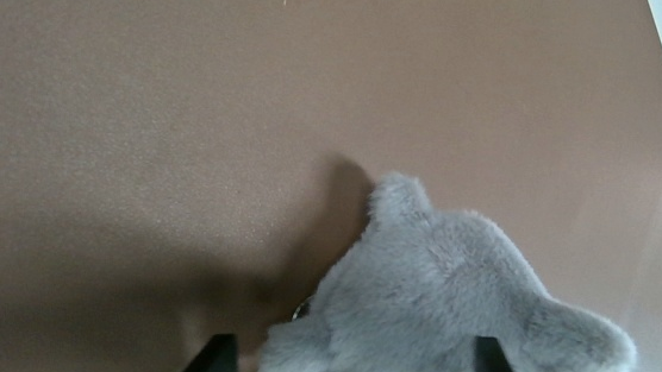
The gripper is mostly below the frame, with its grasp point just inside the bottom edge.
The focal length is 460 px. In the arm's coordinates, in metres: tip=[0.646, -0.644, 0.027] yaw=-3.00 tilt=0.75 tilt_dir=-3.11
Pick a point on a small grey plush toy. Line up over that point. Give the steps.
Small grey plush toy: pixel (432, 278)
Spot straight below the gripper: (355, 368)
Error right in the image ≈ 0.023 m
Error up in the image ≈ 0.031 m
Image right, in the arm's axes = (cos(yaw), sin(yaw)) = (cos(-3.00), sin(-3.00)) = (-0.990, -0.141)
Image up, in the arm's axes = (-sin(yaw), cos(yaw)) = (0.141, -0.990)
Move = error right × image right + error up × image up = 0.023 × (-0.990, -0.141) + 0.031 × (0.141, -0.990) = (-0.018, -0.034) m
Goal = tip + move = (0.646, -0.644) + (-0.018, -0.034) = (0.628, -0.678) m
Distance to move = √((-0.018)² + (-0.034)²) = 0.038 m
Lined up before moving (within 0.02 m)? 0.038 ≥ 0.02, so no
